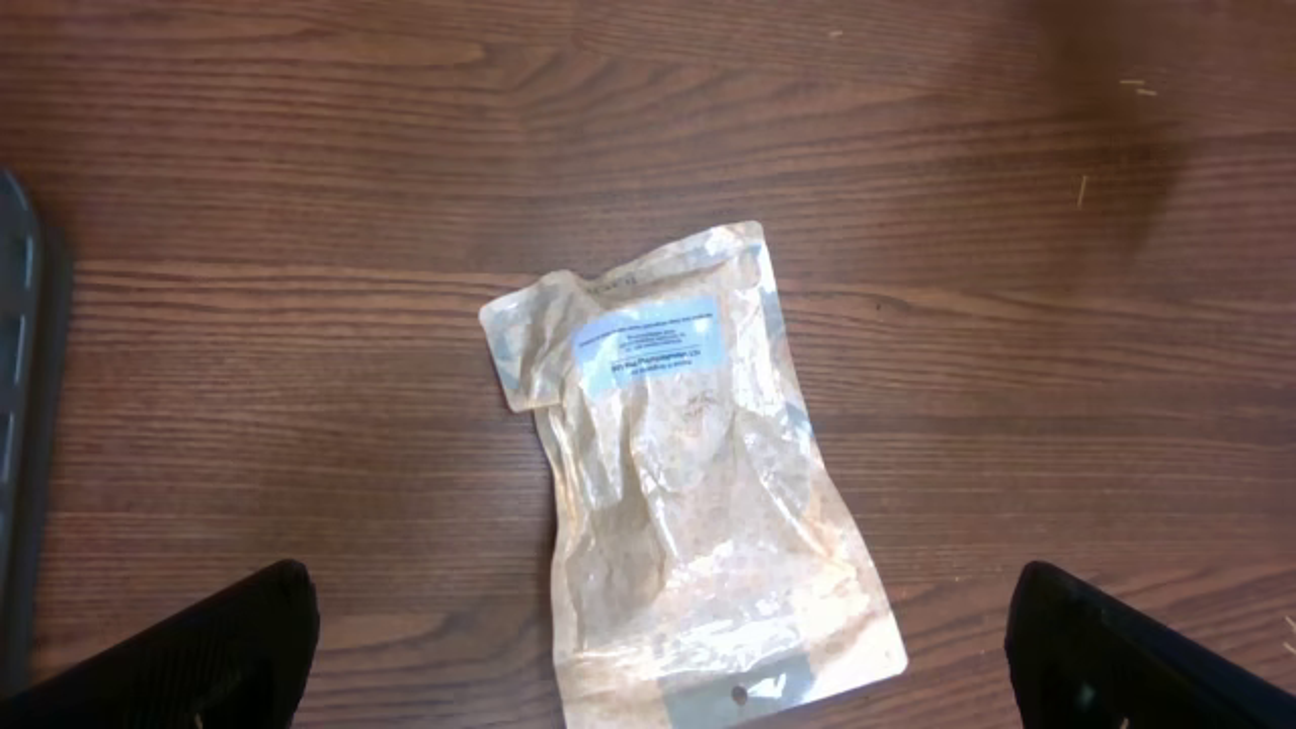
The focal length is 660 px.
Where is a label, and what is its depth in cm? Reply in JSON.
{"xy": [655, 341], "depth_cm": 30.7}
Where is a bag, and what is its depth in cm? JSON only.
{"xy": [725, 624], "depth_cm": 29.8}
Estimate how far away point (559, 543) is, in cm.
30.4
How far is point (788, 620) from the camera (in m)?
0.303
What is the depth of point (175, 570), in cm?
28.7
